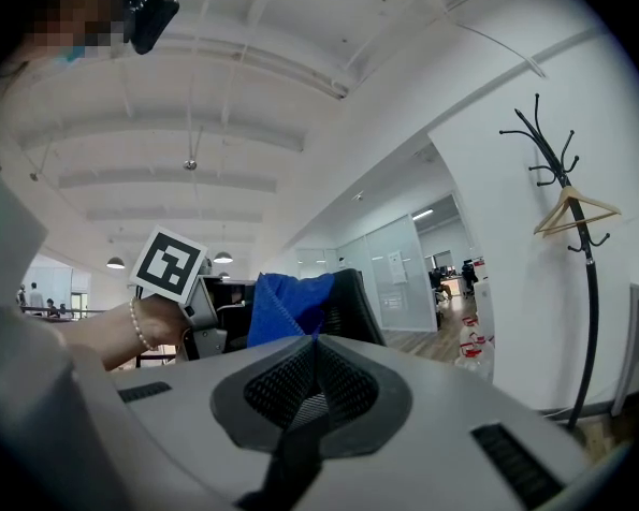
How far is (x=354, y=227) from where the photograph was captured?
4186mm

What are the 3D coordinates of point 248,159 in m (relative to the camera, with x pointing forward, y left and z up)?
(2.730, 1.361, 1.863)

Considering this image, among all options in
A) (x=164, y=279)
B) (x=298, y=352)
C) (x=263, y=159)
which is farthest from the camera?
(x=263, y=159)

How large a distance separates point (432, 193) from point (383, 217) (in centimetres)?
114.4

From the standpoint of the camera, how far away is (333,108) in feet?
6.022

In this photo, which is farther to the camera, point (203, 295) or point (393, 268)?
point (393, 268)

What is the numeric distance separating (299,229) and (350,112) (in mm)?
1876

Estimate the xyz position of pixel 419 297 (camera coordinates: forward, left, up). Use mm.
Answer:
(2874, -1970, -832)

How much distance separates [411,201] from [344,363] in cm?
356.7

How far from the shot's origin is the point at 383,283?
11.716 ft

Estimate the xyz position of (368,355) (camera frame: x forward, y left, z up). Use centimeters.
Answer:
(7.4, -2.5, -5.1)

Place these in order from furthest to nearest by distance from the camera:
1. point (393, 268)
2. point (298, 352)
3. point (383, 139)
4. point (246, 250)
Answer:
1. point (246, 250)
2. point (393, 268)
3. point (383, 139)
4. point (298, 352)

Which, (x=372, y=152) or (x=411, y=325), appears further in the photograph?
(x=411, y=325)

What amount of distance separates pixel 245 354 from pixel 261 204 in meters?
4.661

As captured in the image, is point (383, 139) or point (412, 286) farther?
point (412, 286)

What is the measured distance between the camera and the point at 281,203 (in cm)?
338.2

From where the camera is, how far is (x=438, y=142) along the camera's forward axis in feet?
2.979

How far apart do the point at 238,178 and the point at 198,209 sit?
1.541 meters

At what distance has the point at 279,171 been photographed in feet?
10.604

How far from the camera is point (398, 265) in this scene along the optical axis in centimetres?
325.1

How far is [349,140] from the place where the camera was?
1.644m

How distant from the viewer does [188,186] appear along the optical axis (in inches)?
111.62

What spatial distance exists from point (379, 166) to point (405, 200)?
6.650 ft
